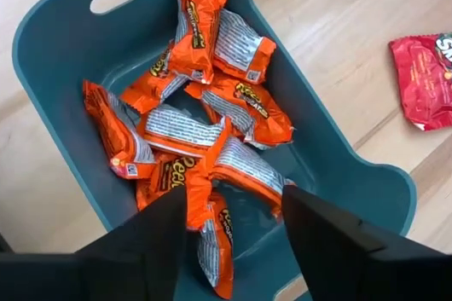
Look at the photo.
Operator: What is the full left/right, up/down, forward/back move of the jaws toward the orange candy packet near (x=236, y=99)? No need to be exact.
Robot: Right 9 mm, up 24 mm and forward 91 mm.
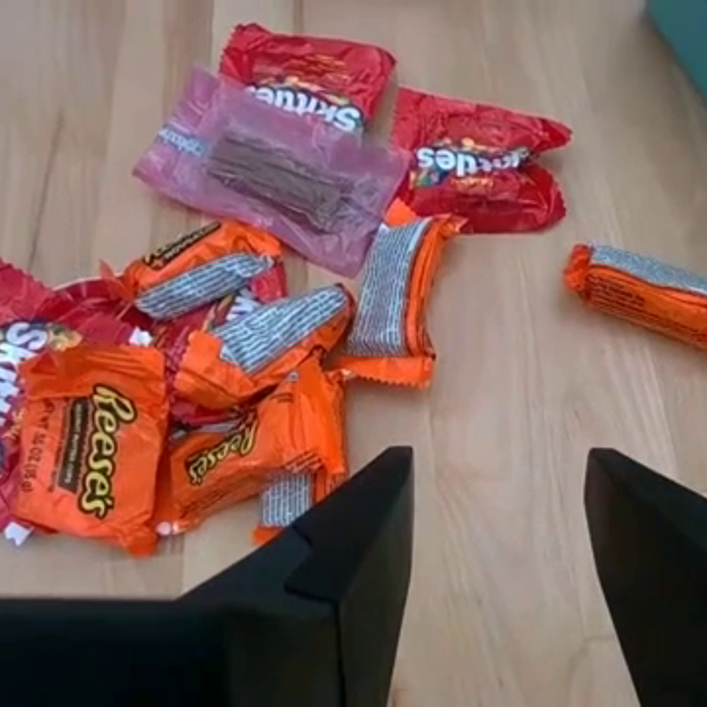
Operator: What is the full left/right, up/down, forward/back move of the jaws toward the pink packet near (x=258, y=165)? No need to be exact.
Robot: Left 95 mm, up 37 mm and forward 201 mm.
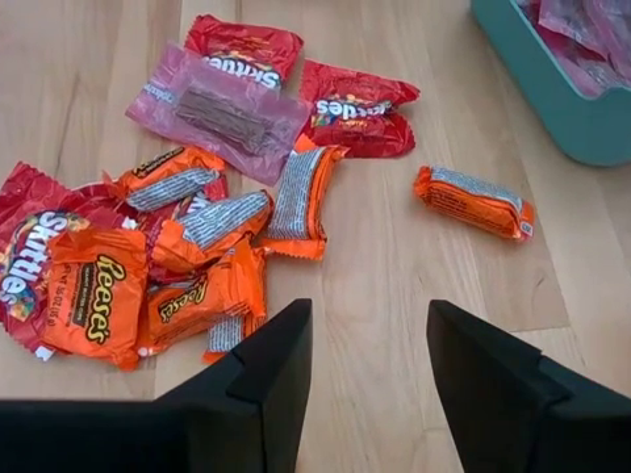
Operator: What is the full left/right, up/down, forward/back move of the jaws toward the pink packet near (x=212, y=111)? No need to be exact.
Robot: Left 92 mm, up 37 mm and forward 198 mm.
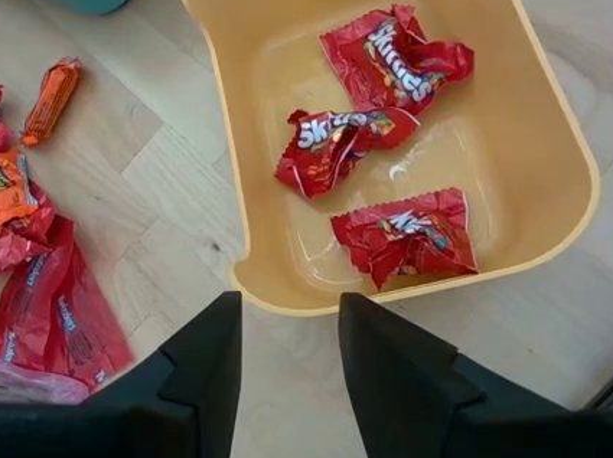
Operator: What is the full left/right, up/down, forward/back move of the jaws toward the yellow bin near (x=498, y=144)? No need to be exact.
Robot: Right 116 mm, up 13 mm and forward 139 mm.
